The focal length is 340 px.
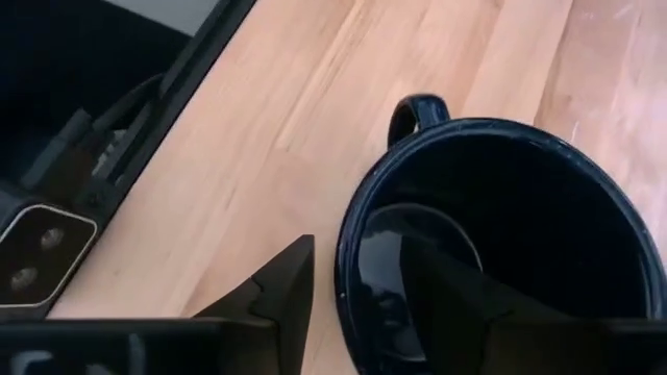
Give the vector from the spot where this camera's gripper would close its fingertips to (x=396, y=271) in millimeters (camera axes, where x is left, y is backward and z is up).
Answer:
(-24, -66, -24)

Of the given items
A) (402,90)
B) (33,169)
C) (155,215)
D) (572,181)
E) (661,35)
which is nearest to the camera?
(572,181)

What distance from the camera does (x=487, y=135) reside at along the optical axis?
0.354ft

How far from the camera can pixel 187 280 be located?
0.171 m

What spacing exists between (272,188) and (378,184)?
0.322 ft

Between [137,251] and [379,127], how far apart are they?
148 mm

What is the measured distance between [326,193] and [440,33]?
0.435ft

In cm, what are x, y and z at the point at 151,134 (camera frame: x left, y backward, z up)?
(9.9, -18.7, 3.0)

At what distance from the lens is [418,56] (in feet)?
0.708

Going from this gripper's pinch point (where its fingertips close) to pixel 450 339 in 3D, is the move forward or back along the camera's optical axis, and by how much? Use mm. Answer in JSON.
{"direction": "back", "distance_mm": 35}

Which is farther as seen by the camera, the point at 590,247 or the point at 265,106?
the point at 265,106

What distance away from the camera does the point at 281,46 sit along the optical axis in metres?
0.209

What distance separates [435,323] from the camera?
8.2cm

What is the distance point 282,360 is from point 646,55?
1.017 ft

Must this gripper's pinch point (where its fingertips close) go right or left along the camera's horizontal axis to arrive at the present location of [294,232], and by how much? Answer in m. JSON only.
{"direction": "left", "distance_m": 0.030}

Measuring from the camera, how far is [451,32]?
0.223 meters

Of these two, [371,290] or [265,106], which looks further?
[265,106]

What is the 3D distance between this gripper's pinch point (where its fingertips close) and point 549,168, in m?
0.068

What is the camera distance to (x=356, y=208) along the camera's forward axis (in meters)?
0.098

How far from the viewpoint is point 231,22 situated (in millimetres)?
210

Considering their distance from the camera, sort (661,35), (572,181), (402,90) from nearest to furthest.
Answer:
(572,181), (402,90), (661,35)

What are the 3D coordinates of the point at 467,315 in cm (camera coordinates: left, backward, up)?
(-2.7, -6.7, -2.5)

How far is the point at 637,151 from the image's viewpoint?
0.213 m

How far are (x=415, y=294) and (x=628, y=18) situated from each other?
28.2 cm

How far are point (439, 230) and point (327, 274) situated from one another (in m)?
0.064

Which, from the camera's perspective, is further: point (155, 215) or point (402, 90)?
point (402, 90)

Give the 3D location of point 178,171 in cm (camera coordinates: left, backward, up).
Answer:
(8.3, -18.5, 1.0)
